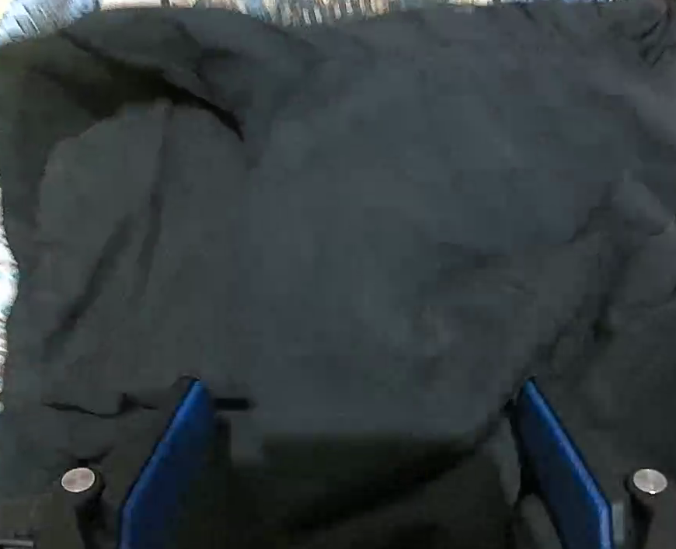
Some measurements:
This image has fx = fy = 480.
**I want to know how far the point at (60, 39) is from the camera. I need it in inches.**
Roughly 8 in.

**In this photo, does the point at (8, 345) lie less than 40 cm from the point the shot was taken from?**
Yes.

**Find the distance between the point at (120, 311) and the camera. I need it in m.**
Roughly 0.17 m.

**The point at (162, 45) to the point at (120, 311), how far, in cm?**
Roughly 12 cm.

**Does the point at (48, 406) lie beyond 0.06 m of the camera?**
Yes.

